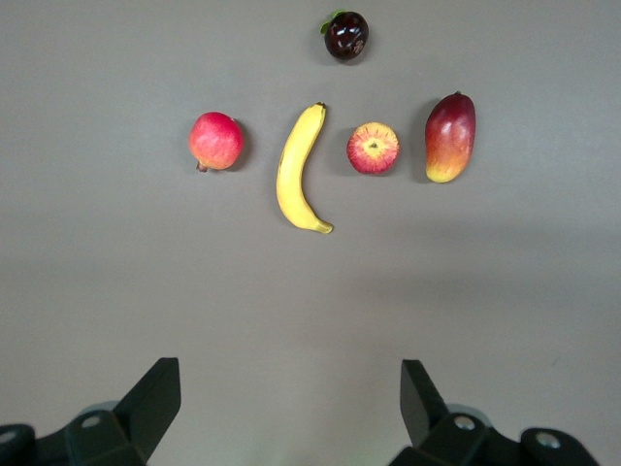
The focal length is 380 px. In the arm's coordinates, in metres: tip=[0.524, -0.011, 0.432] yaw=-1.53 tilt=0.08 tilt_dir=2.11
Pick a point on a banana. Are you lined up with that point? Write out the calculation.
Banana: pixel (296, 209)
Spot straight below the gripper: (325, 241)
Error right in the picture: about -0.041 m
Error up in the picture: about 0.055 m
Picture right, in the arm's axes = (cos(yaw), sin(yaw)) = (cos(-1.53), sin(-1.53)) = (0.041, -0.999)
Picture up, in the arm's axes = (-sin(yaw), cos(yaw)) = (0.999, 0.041)
Move = error right * picture right + error up * picture up = -0.041 * (0.041, -0.999) + 0.055 * (0.999, 0.041) = (0.053, 0.043) m
Goal = tip + move = (0.524, -0.011) + (0.053, 0.043) = (0.577, 0.032) m
Length of the move = sqrt(0.053^2 + 0.043^2) = 0.068 m
Lined up (within 0.02 m)? 0.068 >= 0.02, so no
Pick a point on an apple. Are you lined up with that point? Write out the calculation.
Apple: pixel (374, 143)
Spot straight below the gripper: (325, 241)
Error right in the picture: about 0.071 m
Error up in the picture: about 0.143 m
Picture right, in the arm's axes = (cos(yaw), sin(yaw)) = (cos(-1.53), sin(-1.53)) = (0.041, -0.999)
Picture up, in the arm's axes = (-sin(yaw), cos(yaw)) = (0.999, 0.041)
Move = error right * picture right + error up * picture up = 0.071 * (0.041, -0.999) + 0.143 * (0.999, 0.041) = (0.146, -0.065) m
Goal = tip + move = (0.524, -0.011) + (0.146, -0.065) = (0.670, -0.076) m
Length of the move = sqrt(0.146^2 + (-0.065)^2) = 0.160 m
Lined up (within 0.02 m)? 0.160 >= 0.02, so no
